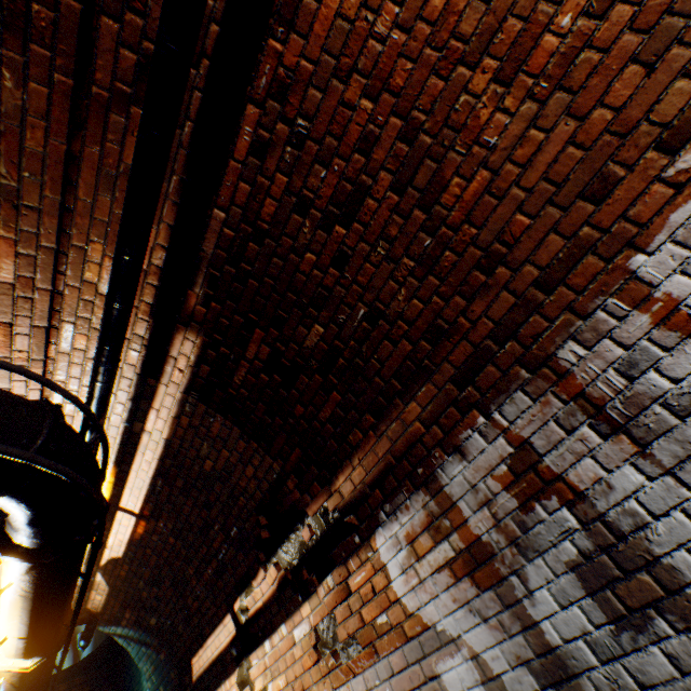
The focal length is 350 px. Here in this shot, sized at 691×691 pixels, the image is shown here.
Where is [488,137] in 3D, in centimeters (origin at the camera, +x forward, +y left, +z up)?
(166, -69, 100)

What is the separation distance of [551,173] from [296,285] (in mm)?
1516

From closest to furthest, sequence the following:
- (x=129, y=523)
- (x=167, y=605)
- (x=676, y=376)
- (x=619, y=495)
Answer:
(x=676, y=376), (x=619, y=495), (x=129, y=523), (x=167, y=605)

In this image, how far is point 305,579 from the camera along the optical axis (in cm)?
265

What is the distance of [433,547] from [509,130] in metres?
2.16

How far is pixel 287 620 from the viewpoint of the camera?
2871 mm

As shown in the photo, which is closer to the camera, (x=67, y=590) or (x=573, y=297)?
(x=573, y=297)

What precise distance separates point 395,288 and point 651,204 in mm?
1147

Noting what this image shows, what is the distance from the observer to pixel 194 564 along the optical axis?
3836 mm

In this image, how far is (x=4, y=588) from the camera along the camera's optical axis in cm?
230

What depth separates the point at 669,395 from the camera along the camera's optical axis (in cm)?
124

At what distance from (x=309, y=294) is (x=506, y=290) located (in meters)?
1.21

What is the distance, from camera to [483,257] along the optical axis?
1.74m

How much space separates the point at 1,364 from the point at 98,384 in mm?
633

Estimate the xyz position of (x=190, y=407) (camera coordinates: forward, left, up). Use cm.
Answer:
(302, 135, -54)

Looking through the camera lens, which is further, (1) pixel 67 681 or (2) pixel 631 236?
(1) pixel 67 681

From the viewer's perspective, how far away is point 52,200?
1.98m

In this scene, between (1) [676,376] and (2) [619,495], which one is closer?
(1) [676,376]

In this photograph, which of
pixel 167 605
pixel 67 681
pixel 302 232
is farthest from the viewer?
pixel 67 681

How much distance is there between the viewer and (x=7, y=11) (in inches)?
59.1

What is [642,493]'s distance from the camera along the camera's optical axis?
1271 millimetres

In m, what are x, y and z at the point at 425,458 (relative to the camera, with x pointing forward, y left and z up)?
(1.98, -0.46, -0.65)

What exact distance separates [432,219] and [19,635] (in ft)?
14.6
